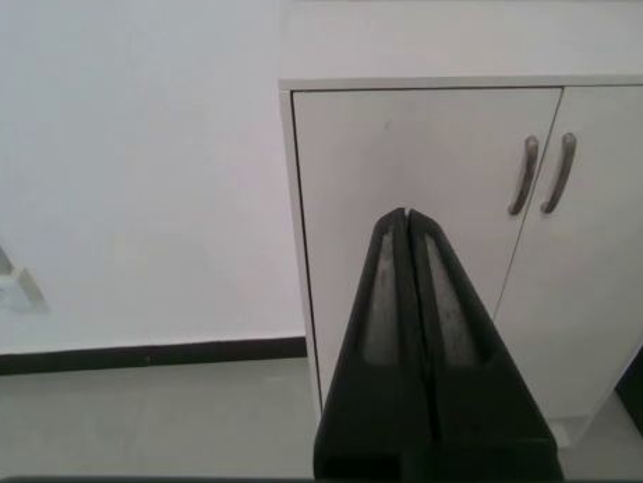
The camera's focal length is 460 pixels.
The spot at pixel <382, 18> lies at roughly 516 millimeters from the camera.
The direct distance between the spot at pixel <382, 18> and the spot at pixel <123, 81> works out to 377 millimeters.
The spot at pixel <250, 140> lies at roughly 719 millimeters from the camera.
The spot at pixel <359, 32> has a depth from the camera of 473 millimeters.
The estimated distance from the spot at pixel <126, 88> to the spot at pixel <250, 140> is 180 millimeters.
